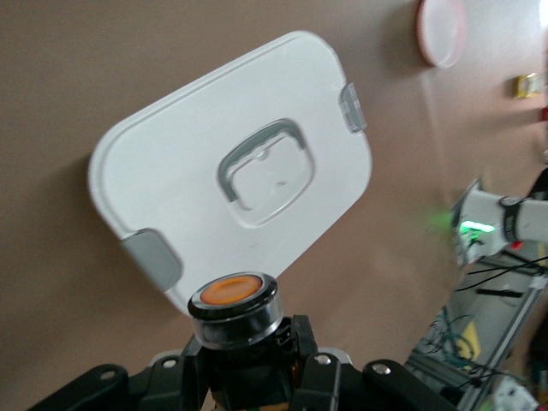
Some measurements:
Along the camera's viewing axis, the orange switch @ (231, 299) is 13 cm out.
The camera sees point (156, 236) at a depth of 31 cm.
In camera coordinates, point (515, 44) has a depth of 107 cm.
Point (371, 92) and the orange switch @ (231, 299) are 66 cm apart.
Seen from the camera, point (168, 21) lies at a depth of 44 cm.
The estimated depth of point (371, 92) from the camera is 69 cm.
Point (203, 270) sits 35 cm from the camera.
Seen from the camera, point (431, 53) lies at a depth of 77 cm.
